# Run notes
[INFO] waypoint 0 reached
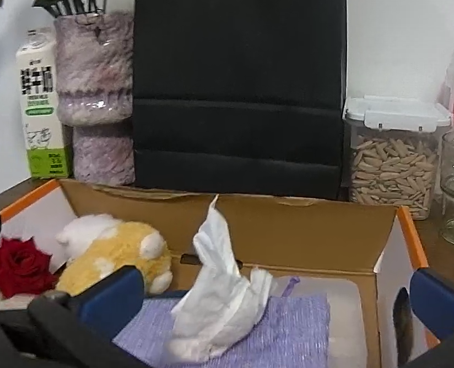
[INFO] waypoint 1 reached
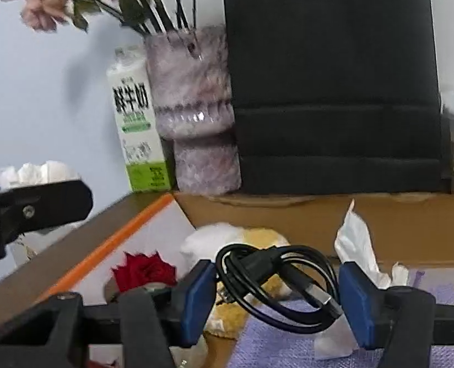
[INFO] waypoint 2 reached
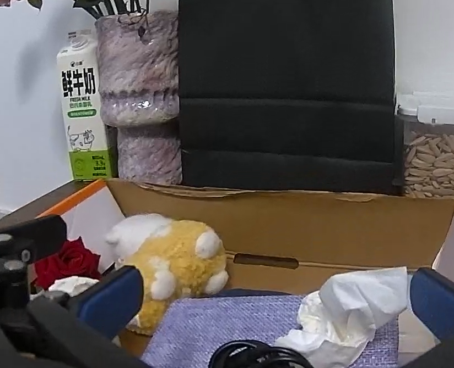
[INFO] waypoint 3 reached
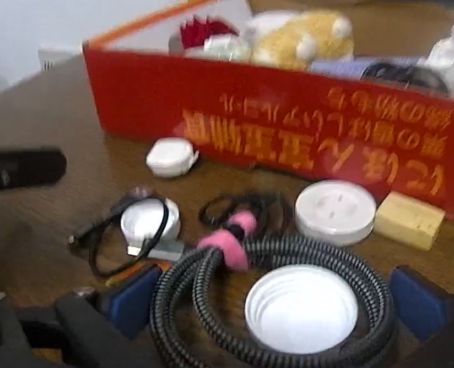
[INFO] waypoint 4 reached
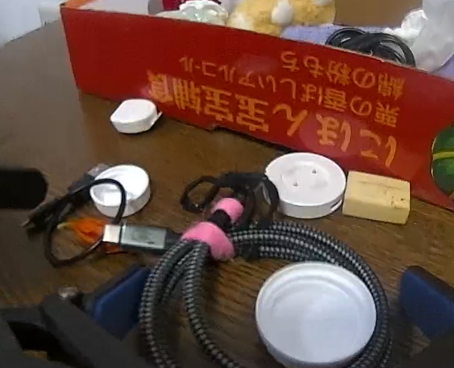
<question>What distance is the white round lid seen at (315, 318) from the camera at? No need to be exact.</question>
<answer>134mm.</answer>
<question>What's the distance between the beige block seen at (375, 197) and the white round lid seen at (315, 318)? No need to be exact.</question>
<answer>74mm.</answer>
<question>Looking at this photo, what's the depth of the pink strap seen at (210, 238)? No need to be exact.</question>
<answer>153mm.</answer>
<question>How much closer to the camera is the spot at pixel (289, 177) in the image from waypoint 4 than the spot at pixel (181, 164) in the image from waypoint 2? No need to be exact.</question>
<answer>376mm.</answer>
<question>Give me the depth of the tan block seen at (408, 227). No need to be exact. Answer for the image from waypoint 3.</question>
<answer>181mm.</answer>
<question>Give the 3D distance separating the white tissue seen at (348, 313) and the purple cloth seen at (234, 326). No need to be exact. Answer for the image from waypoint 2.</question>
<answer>90mm.</answer>
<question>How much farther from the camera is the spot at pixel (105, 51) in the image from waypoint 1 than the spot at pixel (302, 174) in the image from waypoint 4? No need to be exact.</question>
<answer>544mm.</answer>
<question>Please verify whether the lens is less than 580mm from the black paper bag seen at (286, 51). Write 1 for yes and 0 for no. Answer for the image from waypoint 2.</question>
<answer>1</answer>
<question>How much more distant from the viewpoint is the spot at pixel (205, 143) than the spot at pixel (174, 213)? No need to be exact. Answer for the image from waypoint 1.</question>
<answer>148mm.</answer>
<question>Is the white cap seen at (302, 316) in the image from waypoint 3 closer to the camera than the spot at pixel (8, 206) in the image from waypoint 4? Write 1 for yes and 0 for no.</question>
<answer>1</answer>
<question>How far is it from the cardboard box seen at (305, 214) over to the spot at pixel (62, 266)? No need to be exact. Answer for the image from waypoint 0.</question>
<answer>232mm.</answer>
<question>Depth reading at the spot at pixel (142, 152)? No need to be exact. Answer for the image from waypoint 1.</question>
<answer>647mm.</answer>
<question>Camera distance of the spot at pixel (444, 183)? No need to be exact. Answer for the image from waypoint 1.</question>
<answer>432mm.</answer>
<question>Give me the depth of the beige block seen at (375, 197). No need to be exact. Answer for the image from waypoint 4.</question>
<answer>182mm.</answer>
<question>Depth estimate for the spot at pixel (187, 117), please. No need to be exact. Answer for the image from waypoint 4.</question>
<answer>253mm.</answer>
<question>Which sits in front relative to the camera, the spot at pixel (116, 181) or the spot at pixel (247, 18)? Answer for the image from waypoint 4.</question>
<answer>The spot at pixel (116, 181).</answer>
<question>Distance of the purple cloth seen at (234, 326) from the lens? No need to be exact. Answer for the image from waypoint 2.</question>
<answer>227mm.</answer>
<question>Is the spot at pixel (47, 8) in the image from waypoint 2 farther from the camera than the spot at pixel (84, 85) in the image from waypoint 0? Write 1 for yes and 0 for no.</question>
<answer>1</answer>
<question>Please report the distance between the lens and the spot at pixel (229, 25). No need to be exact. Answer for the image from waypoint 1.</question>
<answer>485mm.</answer>
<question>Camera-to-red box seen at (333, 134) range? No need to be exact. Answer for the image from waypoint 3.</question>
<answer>201mm.</answer>
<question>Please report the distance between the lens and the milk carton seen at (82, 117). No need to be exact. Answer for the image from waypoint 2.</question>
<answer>594mm.</answer>
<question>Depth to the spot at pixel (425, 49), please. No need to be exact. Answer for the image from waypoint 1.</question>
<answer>376mm.</answer>
